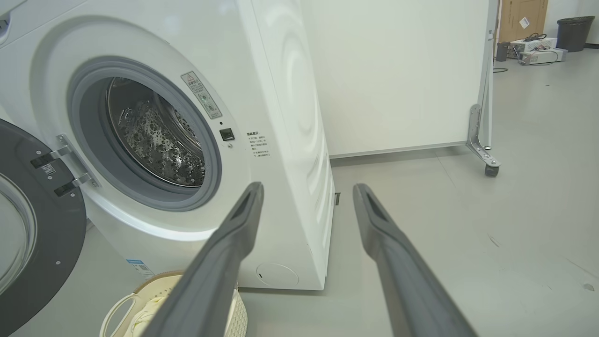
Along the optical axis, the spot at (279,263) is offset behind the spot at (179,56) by 18.8 cm.
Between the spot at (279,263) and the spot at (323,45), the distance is 73.0 cm.
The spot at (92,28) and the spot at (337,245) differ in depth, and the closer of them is the spot at (92,28).
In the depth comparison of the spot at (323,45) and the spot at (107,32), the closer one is the spot at (107,32).
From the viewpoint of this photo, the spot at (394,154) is 109.3 cm away.
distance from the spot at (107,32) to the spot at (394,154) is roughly 107.4 cm
